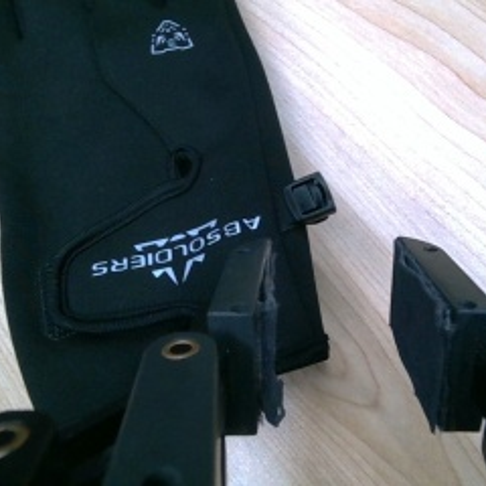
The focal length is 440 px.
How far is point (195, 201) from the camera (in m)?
0.122
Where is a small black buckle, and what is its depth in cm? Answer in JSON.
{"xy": [310, 203], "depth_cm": 12.3}
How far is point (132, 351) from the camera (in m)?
0.106
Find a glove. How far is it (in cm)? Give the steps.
Pixel: (140, 169)
Endpoints: (0, 215), (291, 172)
Size in pixels = √((291 − 0)² + (215 − 172)²) = 294 px
Physical size ≈ 9.0 cm
Depth = focal length × physical size ÷ size in pixels = 440 × 9.0 ÷ 294 = 13.5 cm
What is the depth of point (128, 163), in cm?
12.9
